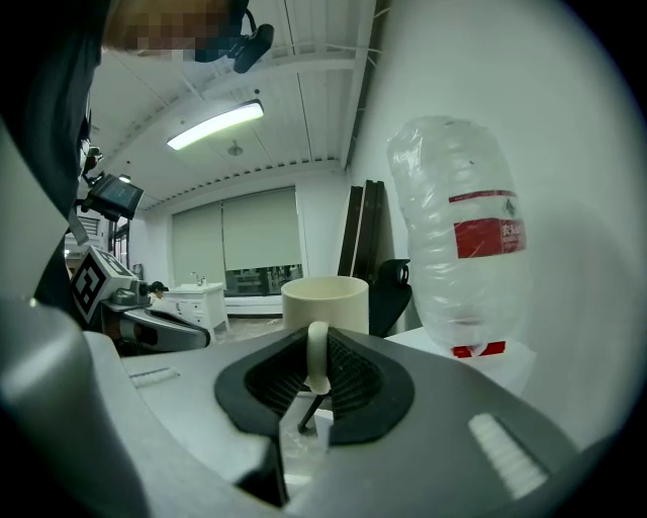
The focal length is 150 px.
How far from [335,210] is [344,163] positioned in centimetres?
83.7

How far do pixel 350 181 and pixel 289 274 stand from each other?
1996mm

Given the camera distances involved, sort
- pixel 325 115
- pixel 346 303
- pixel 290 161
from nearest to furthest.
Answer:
pixel 346 303, pixel 325 115, pixel 290 161

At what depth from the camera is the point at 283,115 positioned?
1.445 metres

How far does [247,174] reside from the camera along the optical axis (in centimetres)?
254.0

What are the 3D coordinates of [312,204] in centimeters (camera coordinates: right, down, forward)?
(-13.9, -86.6, 258.4)

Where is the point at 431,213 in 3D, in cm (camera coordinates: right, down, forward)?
(19.9, -7.3, 23.6)

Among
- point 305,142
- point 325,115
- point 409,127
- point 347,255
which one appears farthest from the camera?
point 305,142

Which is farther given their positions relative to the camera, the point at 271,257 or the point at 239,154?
the point at 271,257

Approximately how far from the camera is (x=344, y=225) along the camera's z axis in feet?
4.744

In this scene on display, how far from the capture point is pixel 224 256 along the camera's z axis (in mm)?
2762

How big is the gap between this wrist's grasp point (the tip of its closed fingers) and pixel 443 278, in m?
0.255

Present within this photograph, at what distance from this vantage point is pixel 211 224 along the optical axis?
2.742 meters

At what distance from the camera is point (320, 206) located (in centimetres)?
257.3

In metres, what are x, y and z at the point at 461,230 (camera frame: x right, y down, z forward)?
(0.206, -0.036, 0.176)

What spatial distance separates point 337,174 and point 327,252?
142.7cm

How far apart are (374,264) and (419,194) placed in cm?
105.5

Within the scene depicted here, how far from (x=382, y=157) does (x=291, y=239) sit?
6.532 ft

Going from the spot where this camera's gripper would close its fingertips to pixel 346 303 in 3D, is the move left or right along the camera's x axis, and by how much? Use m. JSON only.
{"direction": "right", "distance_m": 0.026}

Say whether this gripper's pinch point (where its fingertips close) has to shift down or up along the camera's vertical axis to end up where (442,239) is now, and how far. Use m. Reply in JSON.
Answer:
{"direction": "up", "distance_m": 0.079}

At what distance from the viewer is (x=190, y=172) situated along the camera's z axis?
2021 mm

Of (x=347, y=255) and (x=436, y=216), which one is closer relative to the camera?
(x=436, y=216)

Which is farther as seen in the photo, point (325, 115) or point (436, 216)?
point (325, 115)

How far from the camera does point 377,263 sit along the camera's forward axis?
140.5cm

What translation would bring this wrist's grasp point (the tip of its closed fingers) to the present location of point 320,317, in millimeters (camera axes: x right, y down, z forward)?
(7, -6, 3)

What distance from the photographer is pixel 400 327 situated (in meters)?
1.145

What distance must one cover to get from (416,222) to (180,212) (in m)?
4.328
